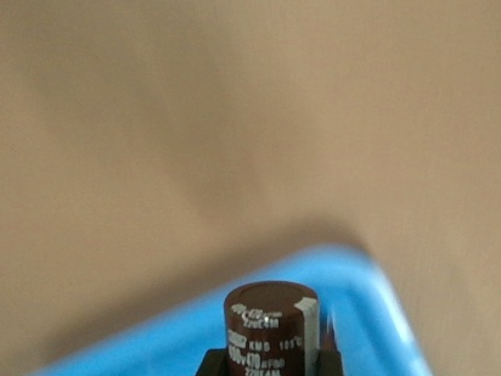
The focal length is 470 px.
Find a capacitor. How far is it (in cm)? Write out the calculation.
Pixel: (270, 368)
Opposite edges: (228, 367), (317, 366)
Apparent size = sqrt((317 - 228)^2 + (367 - 366)^2) = 89 px
Real size: about 2.7 cm
Depth = focal length * real size / apparent size = 470 * 2.7 / 89 = 14.3 cm
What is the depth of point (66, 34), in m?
0.258
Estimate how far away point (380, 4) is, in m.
0.251
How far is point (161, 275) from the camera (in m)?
0.284
